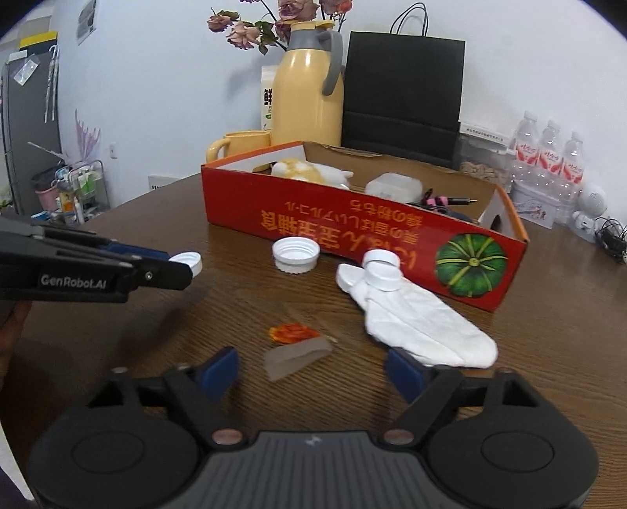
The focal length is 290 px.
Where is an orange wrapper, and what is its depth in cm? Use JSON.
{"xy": [292, 333], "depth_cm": 17.8}
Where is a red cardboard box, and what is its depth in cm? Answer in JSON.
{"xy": [353, 219], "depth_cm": 23.6}
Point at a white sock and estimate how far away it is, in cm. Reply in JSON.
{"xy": [415, 320], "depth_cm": 19.0}
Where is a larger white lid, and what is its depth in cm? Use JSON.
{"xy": [296, 254], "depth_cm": 24.6}
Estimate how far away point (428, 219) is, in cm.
20.5
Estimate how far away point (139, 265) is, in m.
0.130
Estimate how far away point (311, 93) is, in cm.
43.2
